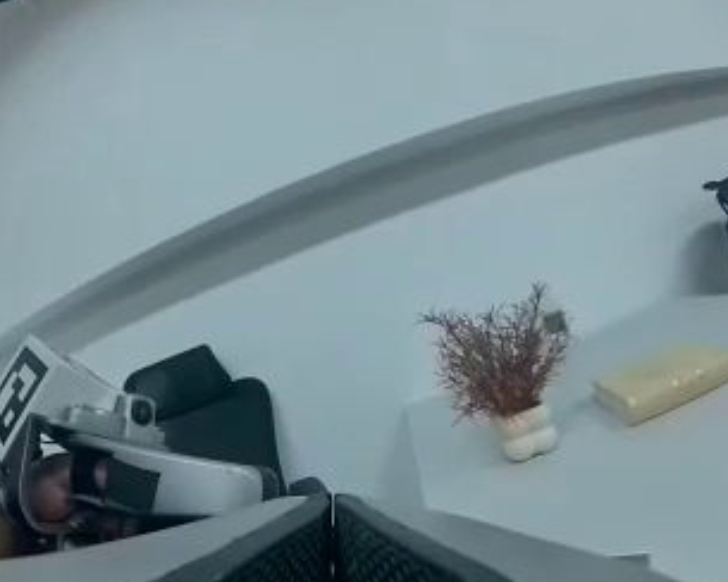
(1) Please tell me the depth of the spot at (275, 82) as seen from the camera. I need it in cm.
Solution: 101.8 centimetres
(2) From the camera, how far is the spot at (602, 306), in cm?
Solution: 108.9 centimetres
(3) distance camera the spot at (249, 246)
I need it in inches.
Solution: 43.7 inches
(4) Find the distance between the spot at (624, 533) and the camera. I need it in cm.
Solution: 28.0 centimetres
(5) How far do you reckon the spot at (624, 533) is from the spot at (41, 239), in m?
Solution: 1.666 metres
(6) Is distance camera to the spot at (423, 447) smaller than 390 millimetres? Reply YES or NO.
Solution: NO
